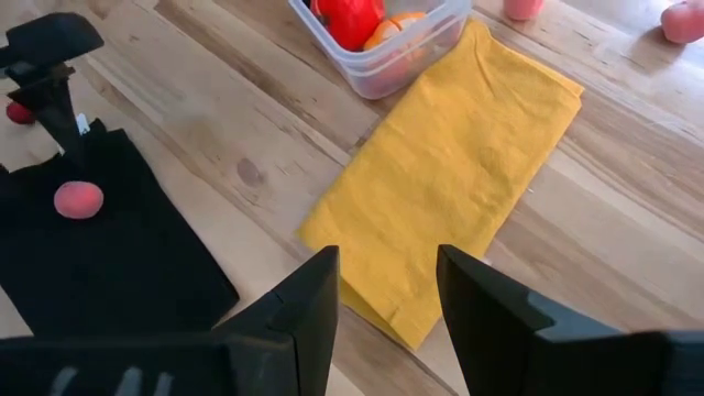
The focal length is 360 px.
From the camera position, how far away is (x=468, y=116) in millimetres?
286

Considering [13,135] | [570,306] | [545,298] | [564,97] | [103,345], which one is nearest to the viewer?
[103,345]

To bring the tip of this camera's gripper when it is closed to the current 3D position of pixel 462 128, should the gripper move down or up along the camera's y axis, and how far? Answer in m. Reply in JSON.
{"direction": "up", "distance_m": 0.075}

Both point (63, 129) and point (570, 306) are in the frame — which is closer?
point (570, 306)

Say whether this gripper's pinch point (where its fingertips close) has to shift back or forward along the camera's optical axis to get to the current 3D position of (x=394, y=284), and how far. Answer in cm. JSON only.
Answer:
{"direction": "forward", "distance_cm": 14.9}

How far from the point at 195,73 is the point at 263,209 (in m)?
0.162

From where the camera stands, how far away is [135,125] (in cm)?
34.3

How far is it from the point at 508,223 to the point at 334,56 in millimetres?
175

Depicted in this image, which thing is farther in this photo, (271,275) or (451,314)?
(271,275)

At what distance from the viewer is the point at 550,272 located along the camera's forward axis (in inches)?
10.23

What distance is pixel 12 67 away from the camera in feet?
0.805

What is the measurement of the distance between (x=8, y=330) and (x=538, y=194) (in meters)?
0.455

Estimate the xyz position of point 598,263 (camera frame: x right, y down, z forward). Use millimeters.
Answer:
(174, 47, 257)

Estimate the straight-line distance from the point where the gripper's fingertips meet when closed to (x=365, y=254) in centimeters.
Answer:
15.9

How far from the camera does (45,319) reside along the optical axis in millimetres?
294

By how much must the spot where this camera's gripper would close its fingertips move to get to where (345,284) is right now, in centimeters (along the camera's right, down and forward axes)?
(-2.1, 4.5, 15.6)

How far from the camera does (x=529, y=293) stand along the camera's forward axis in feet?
0.241

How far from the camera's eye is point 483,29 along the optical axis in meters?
0.290

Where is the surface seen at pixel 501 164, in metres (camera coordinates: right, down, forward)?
(0.108, -0.027, 0.273)

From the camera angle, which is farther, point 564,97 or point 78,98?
point 78,98

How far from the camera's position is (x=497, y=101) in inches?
11.23

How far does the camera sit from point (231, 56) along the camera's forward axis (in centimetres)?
34.7

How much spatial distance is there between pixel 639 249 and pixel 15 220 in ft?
1.640

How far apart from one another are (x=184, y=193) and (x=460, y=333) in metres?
0.294

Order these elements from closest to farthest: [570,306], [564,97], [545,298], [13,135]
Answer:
[545,298], [570,306], [564,97], [13,135]

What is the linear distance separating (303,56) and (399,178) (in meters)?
0.156

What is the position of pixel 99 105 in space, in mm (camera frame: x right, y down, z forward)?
(-262, -95, 356)
